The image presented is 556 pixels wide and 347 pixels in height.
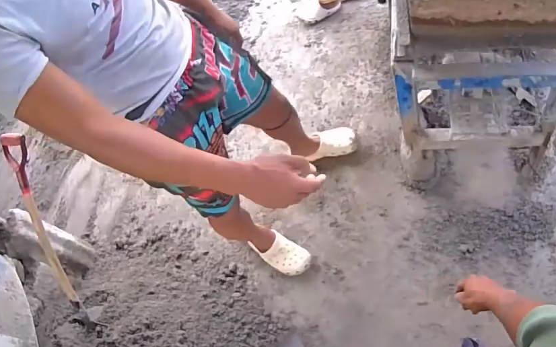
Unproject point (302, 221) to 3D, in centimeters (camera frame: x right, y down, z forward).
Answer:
(9.2, 18.6, 159.4)

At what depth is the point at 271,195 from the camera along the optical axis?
67.0cm

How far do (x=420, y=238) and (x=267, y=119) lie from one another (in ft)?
2.25

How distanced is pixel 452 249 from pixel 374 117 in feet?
2.16

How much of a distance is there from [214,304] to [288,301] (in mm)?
281

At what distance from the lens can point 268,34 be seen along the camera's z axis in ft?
7.18

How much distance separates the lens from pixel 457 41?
769 mm

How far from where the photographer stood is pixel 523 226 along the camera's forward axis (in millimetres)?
1281

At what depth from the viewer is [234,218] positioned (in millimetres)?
1218

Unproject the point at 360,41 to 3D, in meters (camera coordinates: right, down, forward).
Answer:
(0.380, -0.641, 1.903)

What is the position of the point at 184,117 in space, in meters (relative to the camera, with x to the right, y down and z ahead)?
(-0.190, -0.111, 0.815)

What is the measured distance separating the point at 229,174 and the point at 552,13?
2.272 feet

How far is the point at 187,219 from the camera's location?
182.9 centimetres

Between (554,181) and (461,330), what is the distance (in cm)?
66.6

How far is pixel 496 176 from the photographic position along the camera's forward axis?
1387 millimetres

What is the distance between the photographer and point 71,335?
1.35m

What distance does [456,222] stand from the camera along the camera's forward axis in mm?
1381
